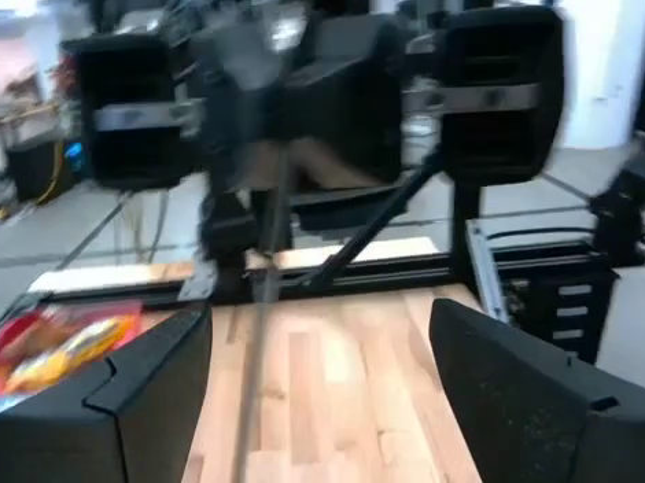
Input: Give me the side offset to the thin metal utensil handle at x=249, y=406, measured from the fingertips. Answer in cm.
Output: left: 4.9
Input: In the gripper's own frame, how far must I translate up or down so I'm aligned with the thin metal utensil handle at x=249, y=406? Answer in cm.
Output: down: 29.6
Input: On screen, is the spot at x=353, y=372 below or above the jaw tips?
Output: below
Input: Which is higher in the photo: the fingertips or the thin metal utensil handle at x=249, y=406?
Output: the fingertips
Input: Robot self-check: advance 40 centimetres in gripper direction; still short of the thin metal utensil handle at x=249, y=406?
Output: no
